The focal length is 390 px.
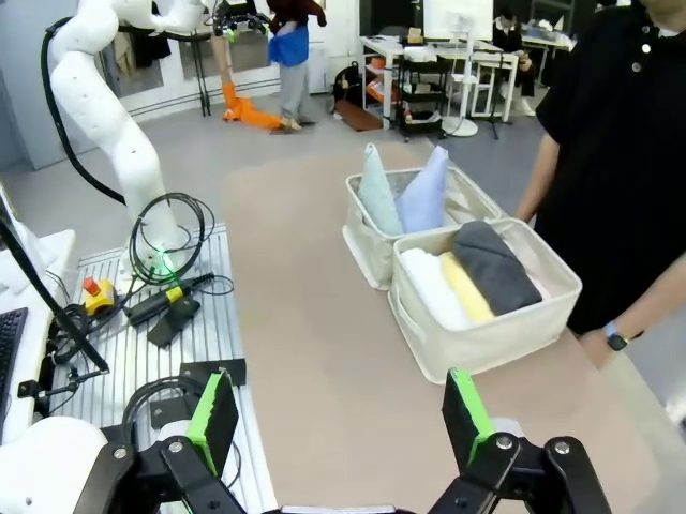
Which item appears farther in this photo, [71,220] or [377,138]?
[377,138]

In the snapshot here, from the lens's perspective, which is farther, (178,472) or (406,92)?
(406,92)

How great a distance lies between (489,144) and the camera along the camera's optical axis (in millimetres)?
3209

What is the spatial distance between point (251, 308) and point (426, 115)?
2.875 m

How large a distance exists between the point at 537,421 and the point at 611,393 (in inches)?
6.84

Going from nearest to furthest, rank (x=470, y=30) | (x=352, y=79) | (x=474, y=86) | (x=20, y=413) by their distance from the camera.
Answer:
(x=20, y=413) → (x=470, y=30) → (x=474, y=86) → (x=352, y=79)

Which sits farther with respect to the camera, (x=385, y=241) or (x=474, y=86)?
(x=474, y=86)

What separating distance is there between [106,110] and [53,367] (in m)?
0.635

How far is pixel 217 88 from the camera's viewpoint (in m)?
4.026

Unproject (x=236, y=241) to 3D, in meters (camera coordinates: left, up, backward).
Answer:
(0.249, 0.054, -0.881)

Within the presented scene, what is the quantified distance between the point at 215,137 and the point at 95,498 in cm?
369.4

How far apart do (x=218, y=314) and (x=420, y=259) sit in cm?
51.7

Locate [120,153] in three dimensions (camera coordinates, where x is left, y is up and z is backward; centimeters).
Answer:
(50.6, 25.2, -76.1)

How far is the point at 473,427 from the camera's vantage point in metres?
0.099

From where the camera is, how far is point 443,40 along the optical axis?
9.813 ft

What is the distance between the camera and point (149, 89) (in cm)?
374.2

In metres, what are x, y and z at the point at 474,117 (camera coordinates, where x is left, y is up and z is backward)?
(-1.272, 1.434, -3.461)

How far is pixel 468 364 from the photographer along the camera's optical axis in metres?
0.581

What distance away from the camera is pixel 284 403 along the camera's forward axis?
0.589m

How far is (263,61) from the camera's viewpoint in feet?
12.869

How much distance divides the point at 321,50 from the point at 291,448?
416.8 cm

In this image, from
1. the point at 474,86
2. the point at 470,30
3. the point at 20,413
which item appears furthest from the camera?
the point at 474,86

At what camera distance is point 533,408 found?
0.560 meters
